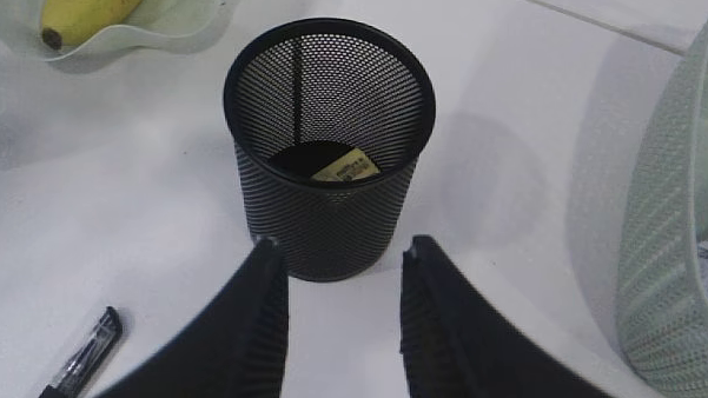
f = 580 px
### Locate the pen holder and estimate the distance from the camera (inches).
<329, 150>, 12.7 in

